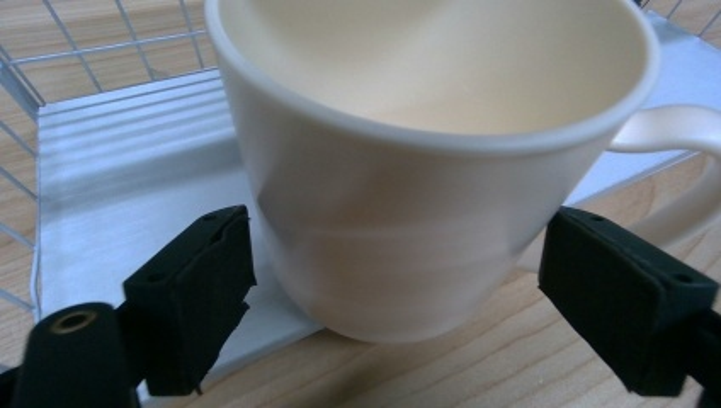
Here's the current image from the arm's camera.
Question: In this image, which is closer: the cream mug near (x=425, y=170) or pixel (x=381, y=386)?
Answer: The cream mug near (x=425, y=170)

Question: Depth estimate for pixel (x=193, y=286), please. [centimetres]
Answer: About 6.7 centimetres

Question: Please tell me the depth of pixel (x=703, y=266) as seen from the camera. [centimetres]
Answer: About 16.4 centimetres

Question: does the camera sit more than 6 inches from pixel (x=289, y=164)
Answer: No

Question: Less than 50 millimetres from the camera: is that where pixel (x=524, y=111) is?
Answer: No

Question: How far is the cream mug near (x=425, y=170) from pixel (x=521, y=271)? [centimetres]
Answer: About 12.9 centimetres

